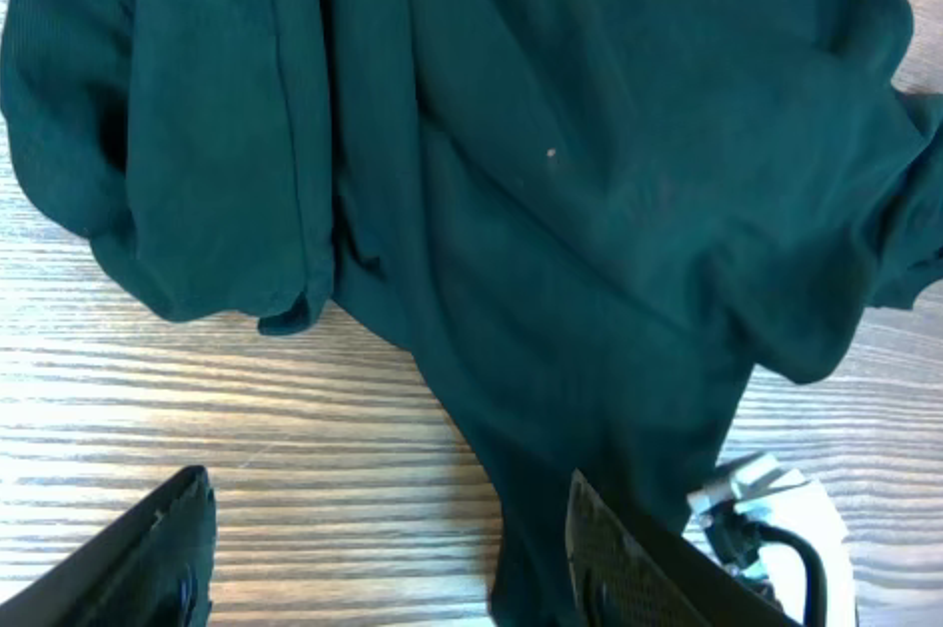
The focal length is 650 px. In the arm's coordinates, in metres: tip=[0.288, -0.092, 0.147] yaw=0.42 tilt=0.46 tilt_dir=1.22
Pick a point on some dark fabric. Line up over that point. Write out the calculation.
Dark fabric: at (530, 126)
Spot straight below the gripper: (267, 320)
Offset right in the image ≈ 0.091 m
Offset up in the image ≈ 0.066 m
Image right, in the arm's axes = (cos(yaw), sin(yaw)) = (cos(0.42), sin(0.42)) = (0.913, 0.408)
Image up, in the arm's axes = (-sin(yaw), cos(yaw)) = (-0.408, 0.913)
Move = offset right × image right + offset up × image up = 0.091 × (0.913, 0.408) + 0.066 × (-0.408, 0.913) = (0.056, 0.097) m
Target = tip + move = (0.288, -0.092) + (0.056, 0.097) = (0.344, 0.005) m
Length of the move = √(0.056² + 0.097²) = 0.112 m
Already lined up (within 0.02 m)? 0.112 ≥ 0.02, so no
